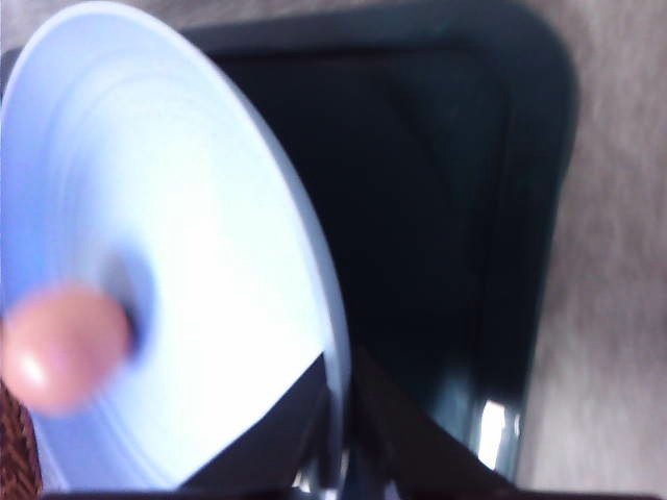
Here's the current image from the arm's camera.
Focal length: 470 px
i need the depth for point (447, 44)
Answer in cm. 11.2
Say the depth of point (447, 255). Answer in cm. 12.0
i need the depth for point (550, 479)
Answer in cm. 11.8
